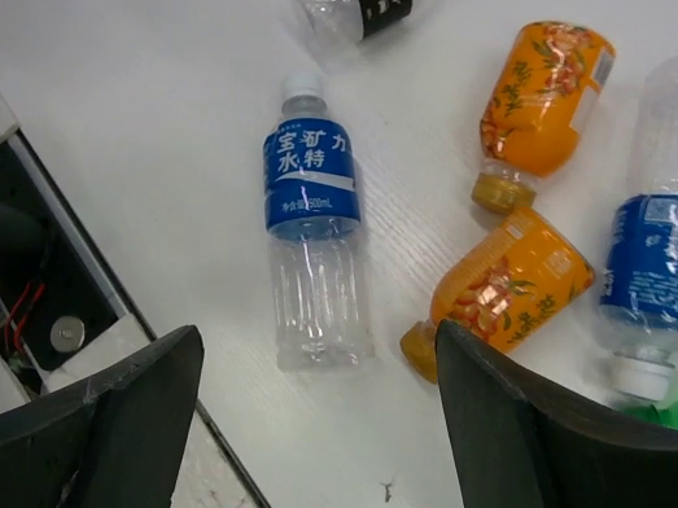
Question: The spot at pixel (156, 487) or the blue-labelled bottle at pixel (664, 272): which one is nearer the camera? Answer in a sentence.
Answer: Between the spot at pixel (156, 487) and the blue-labelled bottle at pixel (664, 272), the one that comes first in depth is the spot at pixel (156, 487).

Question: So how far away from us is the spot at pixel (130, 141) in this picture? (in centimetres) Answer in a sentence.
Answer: Along the camera's viewing axis, the spot at pixel (130, 141) is 42.2 cm out.

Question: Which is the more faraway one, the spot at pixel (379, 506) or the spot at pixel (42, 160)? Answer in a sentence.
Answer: Of the spot at pixel (379, 506) and the spot at pixel (42, 160), the one with the larger depth is the spot at pixel (42, 160).

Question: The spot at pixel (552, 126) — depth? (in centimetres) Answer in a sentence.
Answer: The spot at pixel (552, 126) lies at roughly 30.9 cm from the camera.

